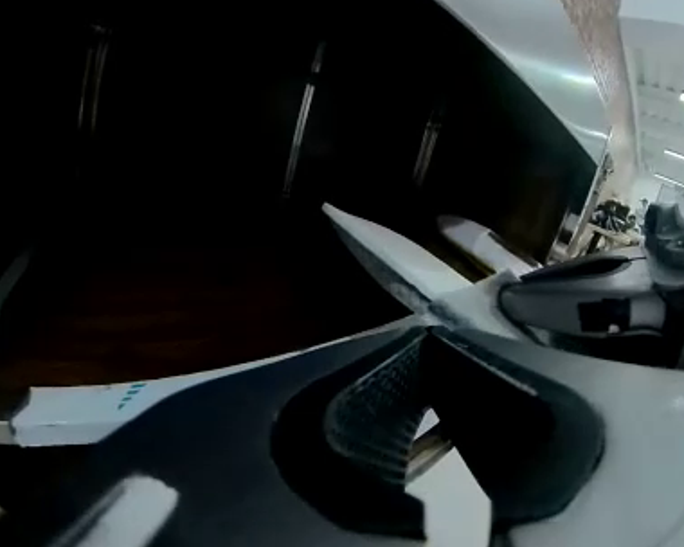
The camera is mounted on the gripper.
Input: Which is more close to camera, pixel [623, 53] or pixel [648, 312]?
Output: Pixel [648, 312]
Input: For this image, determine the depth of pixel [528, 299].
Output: About 0.152 metres
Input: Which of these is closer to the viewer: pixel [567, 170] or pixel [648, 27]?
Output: Pixel [567, 170]
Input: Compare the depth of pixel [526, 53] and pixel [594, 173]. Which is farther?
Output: Pixel [594, 173]
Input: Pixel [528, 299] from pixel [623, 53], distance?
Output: About 3.236 metres
